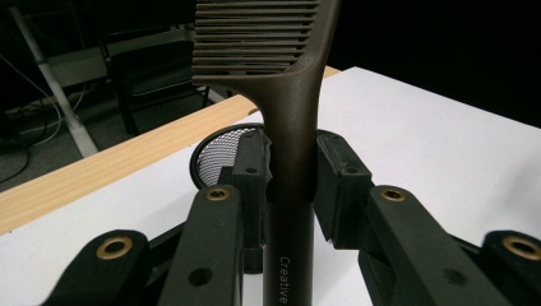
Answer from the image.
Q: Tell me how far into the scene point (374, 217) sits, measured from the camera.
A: That's 6.9 cm.
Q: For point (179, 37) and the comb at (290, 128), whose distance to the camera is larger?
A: Point (179, 37) is the more distant one.
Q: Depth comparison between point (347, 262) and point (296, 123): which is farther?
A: Point (347, 262) is more distant.
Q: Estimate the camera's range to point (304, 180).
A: It's about 9.8 cm away.
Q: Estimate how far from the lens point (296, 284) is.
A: The camera is 10.0 cm from point (296, 284).
